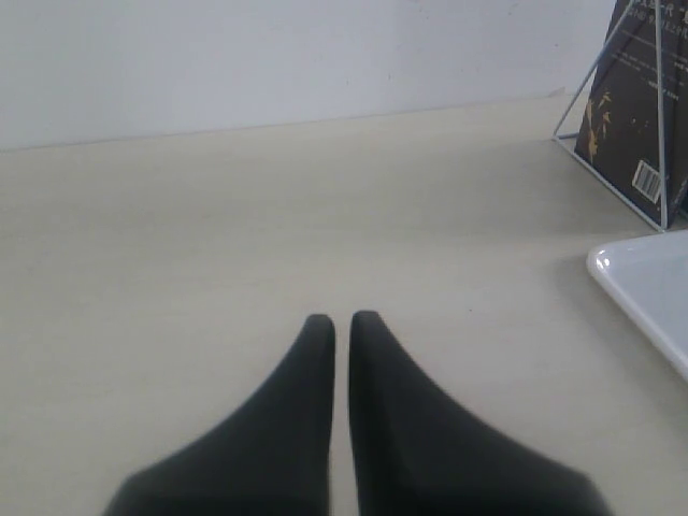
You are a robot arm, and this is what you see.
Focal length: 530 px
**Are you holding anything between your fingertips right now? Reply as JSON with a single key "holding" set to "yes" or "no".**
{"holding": "no"}

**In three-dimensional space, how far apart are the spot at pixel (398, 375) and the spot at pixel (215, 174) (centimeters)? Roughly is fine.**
The vector from the spot at pixel (398, 375) to the spot at pixel (215, 174) has a length of 52 cm.

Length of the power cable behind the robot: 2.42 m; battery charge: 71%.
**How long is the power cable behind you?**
The power cable behind me is 2.42 m long.

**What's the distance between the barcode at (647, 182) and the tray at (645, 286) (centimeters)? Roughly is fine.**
The barcode at (647, 182) and the tray at (645, 286) are 12 cm apart.

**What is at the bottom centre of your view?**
It's a pair of black gripper fingers.

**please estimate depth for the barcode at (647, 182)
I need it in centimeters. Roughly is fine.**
The camera sees the barcode at (647, 182) at a depth of 47 cm.

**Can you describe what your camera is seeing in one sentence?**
A mostly empty, pale tabletop against a light wall, with two black gripper fingers at the bottom, a dark printed item in a wire rack at the upper right and part of a white tray-like object at the right edge.

